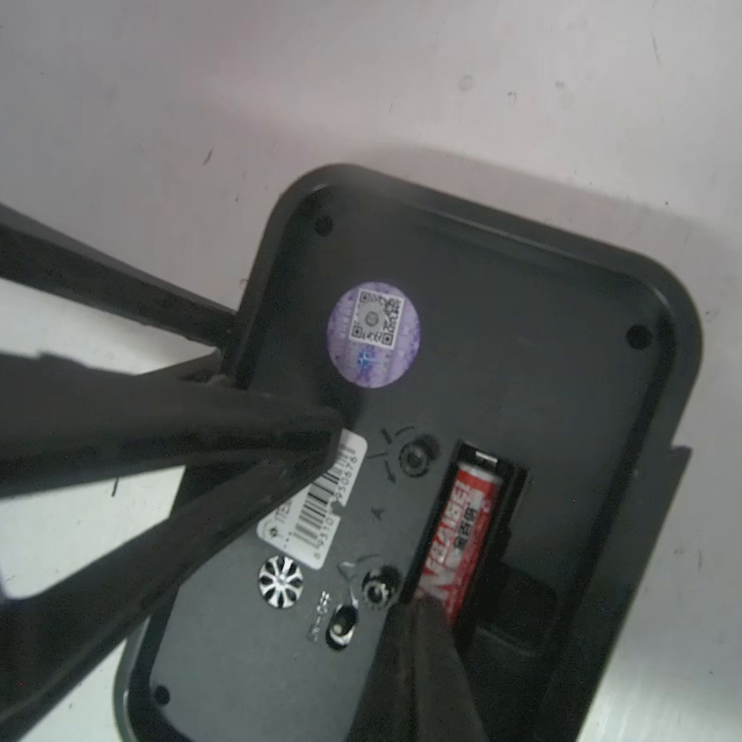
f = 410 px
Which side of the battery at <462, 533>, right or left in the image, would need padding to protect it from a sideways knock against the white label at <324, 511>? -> Left
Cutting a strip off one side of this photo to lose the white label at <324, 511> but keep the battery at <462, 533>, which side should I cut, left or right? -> Left
